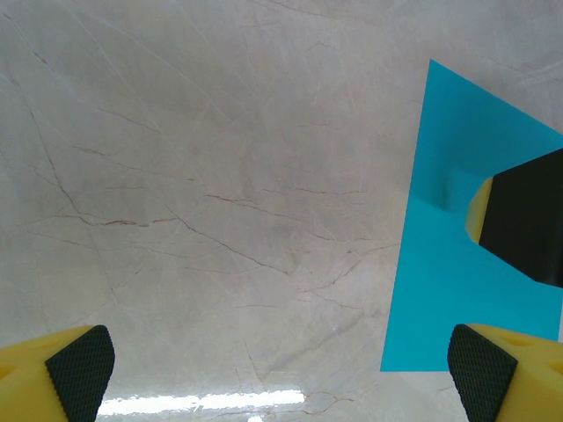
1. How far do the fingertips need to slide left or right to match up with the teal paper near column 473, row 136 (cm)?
Right 13.2 cm.
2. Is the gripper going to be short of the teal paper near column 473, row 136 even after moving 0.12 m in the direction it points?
Yes.
